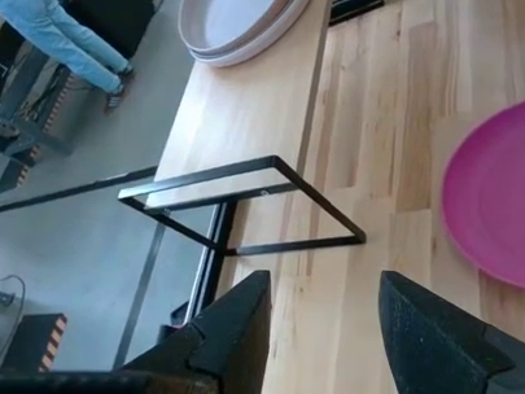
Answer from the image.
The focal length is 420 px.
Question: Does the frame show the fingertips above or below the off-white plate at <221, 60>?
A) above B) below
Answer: B) below

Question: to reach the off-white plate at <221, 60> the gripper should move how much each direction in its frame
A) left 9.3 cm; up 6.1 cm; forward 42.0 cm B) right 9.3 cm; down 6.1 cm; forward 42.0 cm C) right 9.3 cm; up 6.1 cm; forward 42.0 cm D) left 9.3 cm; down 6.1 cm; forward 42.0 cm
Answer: A) left 9.3 cm; up 6.1 cm; forward 42.0 cm

